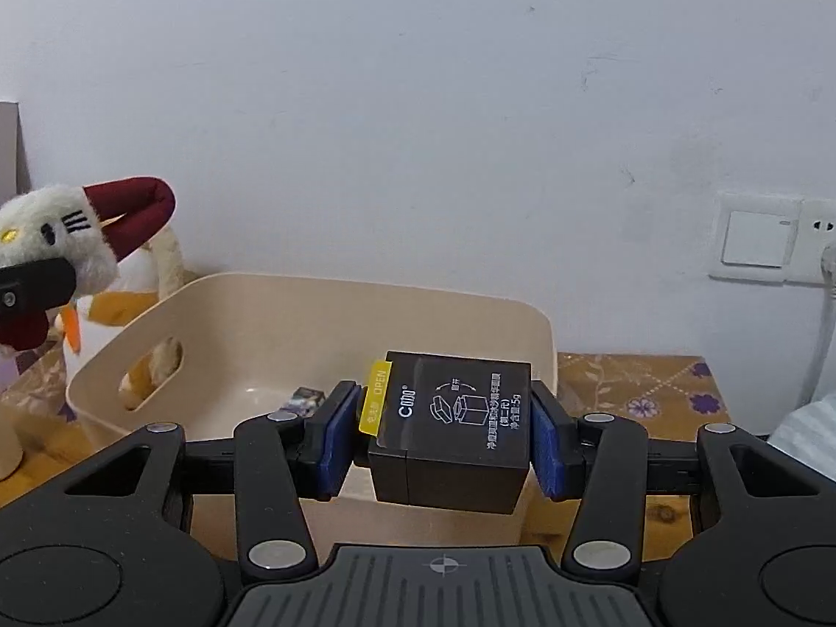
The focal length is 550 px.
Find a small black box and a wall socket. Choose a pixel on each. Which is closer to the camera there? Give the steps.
Small black box: at (451, 432), depth ≈ 11.8 cm
Wall socket: at (782, 239), depth ≈ 46.5 cm
Compare the depths: 11.8 < 46.5
Closer to the camera: small black box
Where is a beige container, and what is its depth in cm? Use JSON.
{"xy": [469, 314], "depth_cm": 40.6}
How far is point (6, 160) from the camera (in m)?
0.506
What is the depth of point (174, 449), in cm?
8.0
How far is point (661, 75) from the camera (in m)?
0.431
